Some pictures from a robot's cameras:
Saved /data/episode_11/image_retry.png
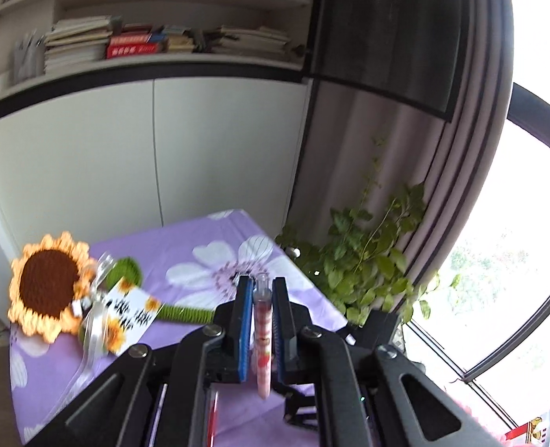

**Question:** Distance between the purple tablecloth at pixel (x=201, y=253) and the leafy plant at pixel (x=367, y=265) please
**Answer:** approximately 48.5 centimeters

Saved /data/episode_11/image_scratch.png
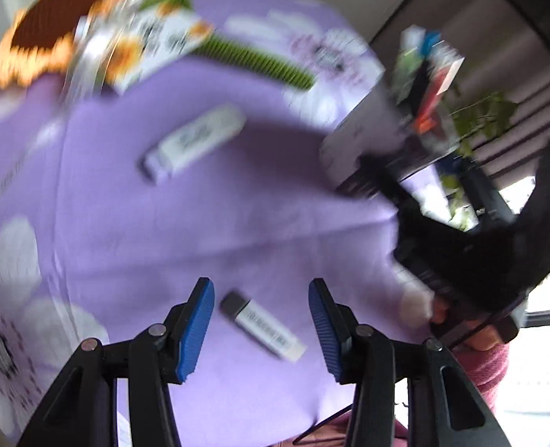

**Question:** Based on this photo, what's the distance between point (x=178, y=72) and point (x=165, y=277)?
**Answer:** approximately 18.3 centimeters

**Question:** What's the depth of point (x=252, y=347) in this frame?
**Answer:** approximately 14.4 centimeters

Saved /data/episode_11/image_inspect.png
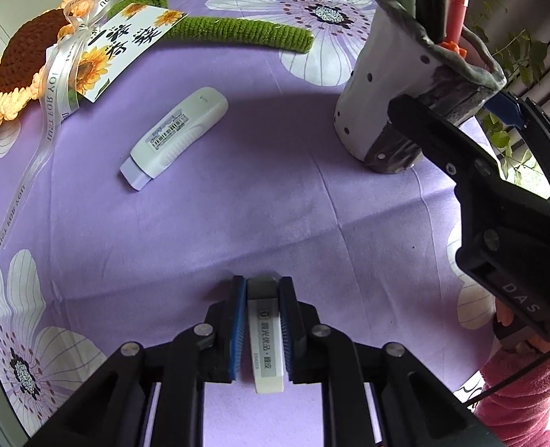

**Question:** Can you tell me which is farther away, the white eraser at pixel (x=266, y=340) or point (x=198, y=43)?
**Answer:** point (x=198, y=43)

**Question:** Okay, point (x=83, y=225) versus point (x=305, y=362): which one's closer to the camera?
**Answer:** point (x=305, y=362)

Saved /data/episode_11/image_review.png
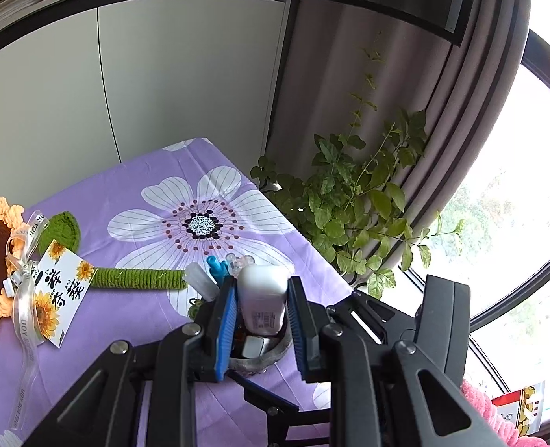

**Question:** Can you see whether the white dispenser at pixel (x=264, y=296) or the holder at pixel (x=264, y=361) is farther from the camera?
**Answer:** the holder

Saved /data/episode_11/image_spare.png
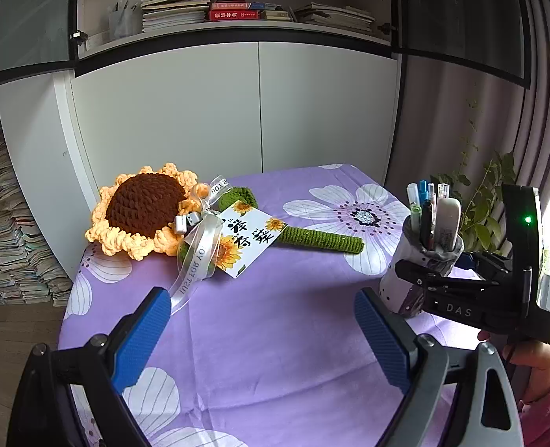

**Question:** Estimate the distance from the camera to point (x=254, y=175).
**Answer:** approximately 50.4 centimeters

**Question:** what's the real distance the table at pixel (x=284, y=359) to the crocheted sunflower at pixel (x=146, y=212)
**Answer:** approximately 25.3 centimeters

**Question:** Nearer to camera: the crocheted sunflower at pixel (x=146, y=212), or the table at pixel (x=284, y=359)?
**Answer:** the table

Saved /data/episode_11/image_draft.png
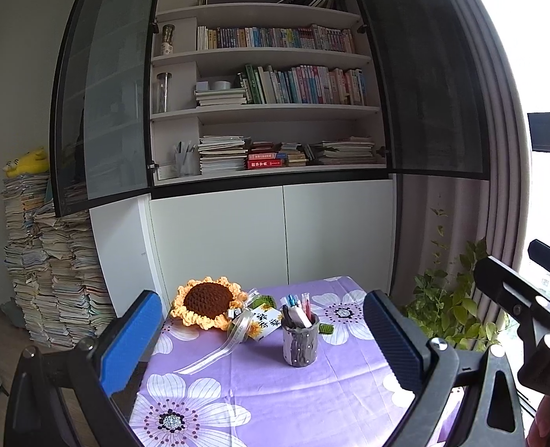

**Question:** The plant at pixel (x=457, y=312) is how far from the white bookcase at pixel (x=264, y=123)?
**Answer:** approximately 118.4 centimeters

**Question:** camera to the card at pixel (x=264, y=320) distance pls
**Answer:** approximately 53.8 centimeters

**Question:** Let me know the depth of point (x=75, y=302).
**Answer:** approximately 85.9 centimeters

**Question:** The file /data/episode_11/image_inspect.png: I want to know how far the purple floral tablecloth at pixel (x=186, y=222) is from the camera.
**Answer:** approximately 13.0 centimeters

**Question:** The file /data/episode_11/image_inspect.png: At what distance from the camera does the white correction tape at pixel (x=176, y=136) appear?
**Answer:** approximately 12.4 centimeters

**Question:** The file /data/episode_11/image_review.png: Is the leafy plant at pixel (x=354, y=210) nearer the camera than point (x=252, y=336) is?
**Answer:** nope

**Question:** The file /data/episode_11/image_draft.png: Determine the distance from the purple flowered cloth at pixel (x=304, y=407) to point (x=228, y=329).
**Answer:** approximately 26.0 centimeters

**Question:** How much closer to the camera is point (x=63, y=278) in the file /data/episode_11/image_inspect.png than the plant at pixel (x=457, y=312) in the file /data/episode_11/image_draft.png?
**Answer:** 48.9 centimeters

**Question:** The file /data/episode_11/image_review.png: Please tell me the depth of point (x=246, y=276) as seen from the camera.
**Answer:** approximately 11.1 centimeters

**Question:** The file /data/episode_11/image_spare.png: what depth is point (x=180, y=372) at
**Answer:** approximately 18.6 centimeters

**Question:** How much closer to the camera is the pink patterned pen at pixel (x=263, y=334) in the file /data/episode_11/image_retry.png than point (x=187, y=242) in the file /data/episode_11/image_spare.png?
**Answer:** 16.4 centimeters

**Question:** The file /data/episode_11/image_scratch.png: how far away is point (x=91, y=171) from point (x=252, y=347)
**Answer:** approximately 17.1 centimeters

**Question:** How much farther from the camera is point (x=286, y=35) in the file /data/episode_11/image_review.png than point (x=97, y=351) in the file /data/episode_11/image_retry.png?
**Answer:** 39.3 centimeters

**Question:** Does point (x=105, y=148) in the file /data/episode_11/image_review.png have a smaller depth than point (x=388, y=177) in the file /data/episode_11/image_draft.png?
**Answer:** yep

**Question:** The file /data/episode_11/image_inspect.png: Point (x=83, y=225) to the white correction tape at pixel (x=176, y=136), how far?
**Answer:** approximately 8.8 centimeters

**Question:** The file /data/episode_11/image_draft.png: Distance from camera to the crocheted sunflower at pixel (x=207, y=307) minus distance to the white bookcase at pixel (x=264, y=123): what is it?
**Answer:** approximately -60.2 centimeters

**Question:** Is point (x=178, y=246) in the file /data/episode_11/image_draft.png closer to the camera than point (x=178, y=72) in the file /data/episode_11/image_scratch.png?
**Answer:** nope

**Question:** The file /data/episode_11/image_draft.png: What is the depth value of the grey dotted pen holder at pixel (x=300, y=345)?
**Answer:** approximately 40.2 centimeters

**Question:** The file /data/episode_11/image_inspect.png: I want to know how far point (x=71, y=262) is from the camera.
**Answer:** approximately 11.8 centimeters

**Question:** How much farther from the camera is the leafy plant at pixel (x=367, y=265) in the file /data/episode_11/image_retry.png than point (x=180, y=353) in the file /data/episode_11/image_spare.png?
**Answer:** 48.4 centimeters

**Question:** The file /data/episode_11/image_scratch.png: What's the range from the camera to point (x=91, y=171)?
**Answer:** approximately 13.8 centimeters

